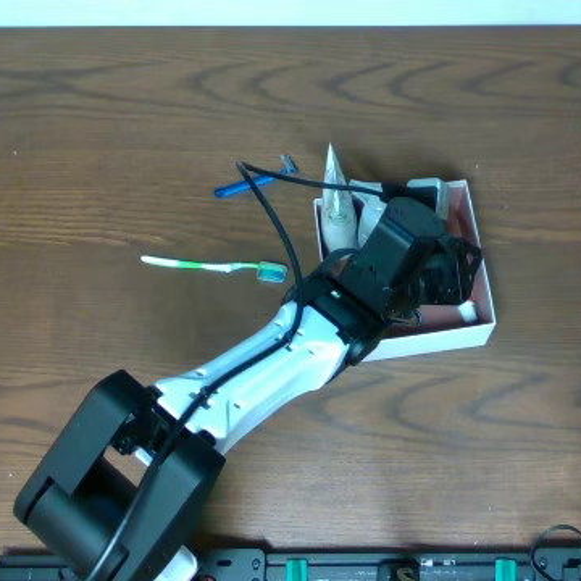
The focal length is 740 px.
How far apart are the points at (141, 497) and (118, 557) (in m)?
0.041
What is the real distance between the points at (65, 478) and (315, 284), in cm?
26.2
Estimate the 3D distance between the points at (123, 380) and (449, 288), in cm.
37.7
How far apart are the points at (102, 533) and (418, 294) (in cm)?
37.4
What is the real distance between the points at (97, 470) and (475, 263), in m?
0.470
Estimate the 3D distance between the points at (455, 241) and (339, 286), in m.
0.157
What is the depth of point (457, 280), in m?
0.738
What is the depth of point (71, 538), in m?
0.451
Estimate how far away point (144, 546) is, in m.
0.438
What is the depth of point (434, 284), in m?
0.740
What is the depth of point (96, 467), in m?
0.477
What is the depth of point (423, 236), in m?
0.629
